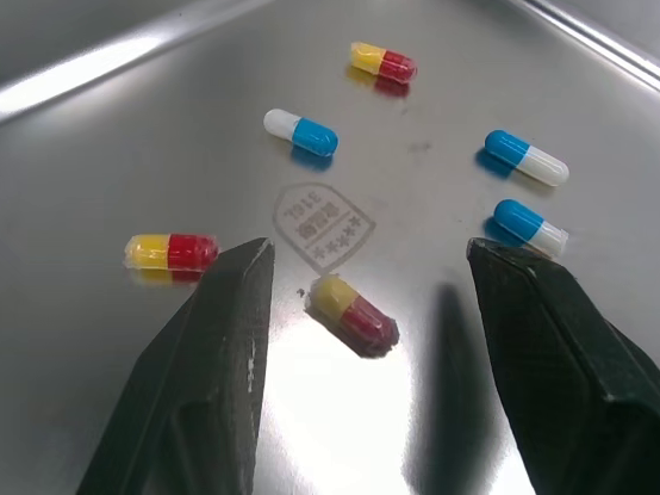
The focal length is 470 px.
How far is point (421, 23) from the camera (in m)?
0.164
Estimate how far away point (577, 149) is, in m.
0.140
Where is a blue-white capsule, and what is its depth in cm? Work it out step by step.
Position in the image: (529, 160)
Edges: (486, 137), (566, 179)
Apparent size = √((566 - 486)² + (179 - 137)²) = 90 px
Actual size ≈ 2.4 cm
Distance from the camera = focal length · actual size / apparent size = 470 · 2.4 / 90 = 12.5 cm
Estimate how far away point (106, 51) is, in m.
0.131
